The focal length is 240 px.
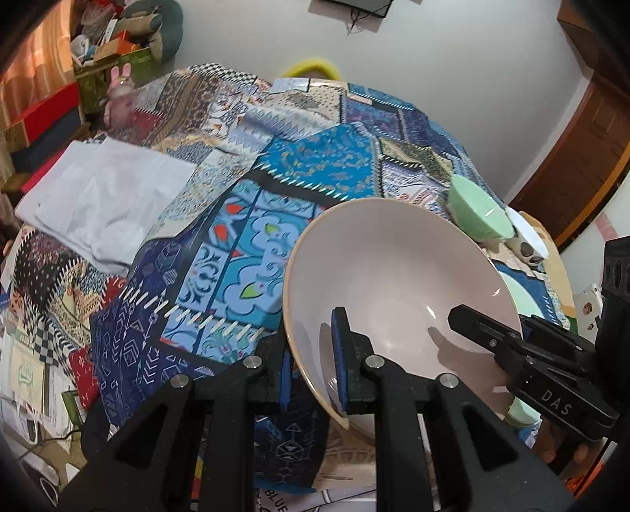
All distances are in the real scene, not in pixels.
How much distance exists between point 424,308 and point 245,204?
0.659ft

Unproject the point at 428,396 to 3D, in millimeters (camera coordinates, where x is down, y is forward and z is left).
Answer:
(46, 63, -37)

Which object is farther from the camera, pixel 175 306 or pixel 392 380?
pixel 175 306

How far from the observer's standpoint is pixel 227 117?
61.5 centimetres

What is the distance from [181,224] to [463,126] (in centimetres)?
195.5

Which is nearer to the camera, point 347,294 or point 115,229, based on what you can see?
point 347,294

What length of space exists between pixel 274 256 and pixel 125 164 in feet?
1.444

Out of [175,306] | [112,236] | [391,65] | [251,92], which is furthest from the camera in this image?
[391,65]

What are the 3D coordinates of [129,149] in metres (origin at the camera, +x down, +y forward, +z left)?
(-0.233, 0.378, 0.412)

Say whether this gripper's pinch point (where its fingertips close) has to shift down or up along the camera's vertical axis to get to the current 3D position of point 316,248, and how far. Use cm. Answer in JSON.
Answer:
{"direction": "up", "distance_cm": 3.8}

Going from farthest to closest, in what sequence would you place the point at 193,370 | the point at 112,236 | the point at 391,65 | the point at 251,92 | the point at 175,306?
1. the point at 391,65
2. the point at 251,92
3. the point at 112,236
4. the point at 175,306
5. the point at 193,370

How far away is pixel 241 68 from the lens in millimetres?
1099

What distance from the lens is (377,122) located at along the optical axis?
0.571m

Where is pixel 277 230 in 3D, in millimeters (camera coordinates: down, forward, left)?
(-24, 240, 38)

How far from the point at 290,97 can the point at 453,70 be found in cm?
131.9

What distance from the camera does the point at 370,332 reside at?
14.4 cm

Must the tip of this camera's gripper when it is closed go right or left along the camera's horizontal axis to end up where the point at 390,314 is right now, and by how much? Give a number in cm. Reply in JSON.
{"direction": "right", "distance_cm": 5.1}

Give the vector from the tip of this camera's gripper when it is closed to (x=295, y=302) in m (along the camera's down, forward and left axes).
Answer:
(-0.013, -0.021, 0.009)

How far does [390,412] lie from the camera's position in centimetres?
5.4

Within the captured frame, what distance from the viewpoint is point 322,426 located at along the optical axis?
13.3 cm

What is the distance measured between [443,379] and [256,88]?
884mm

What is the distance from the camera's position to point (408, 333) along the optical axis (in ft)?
0.489

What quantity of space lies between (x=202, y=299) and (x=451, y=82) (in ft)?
5.998

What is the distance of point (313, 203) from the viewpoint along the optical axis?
28.2 cm

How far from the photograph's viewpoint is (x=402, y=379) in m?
0.066

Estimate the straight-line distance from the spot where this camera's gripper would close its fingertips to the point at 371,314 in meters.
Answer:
0.043
